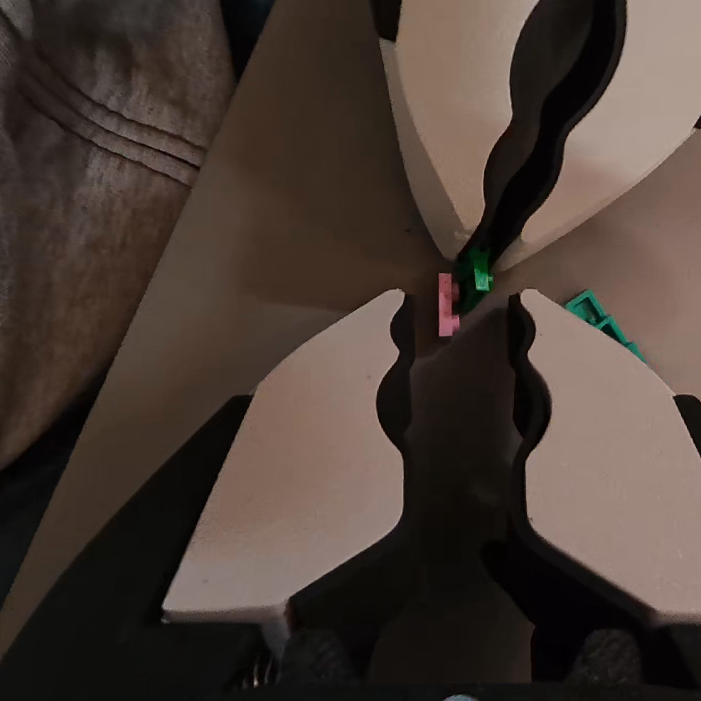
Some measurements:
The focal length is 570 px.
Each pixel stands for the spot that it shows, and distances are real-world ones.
<question>How long would a straight line from pixel x=50, y=638 to pixel x=445, y=303 be? Roughly is fine.</question>
<answer>approx. 10 centimetres</answer>
<question>Please estimate how far pixel x=169, y=411 lies from pixel x=251, y=14. Roughly is fine.</question>
<answer>approx. 24 centimetres</answer>
<question>How far does pixel x=320, y=69 lie from the point of view of this shot? Roughly is fine.</question>
<answer>approx. 16 centimetres</answer>
<question>Could you estimate how far pixel x=251, y=14 is from the camera? Roughly is fine.</question>
<answer>approx. 30 centimetres</answer>
<question>How far from the camera would you say pixel x=50, y=638 is? Roughly is fine.</question>
<answer>approx. 7 centimetres</answer>
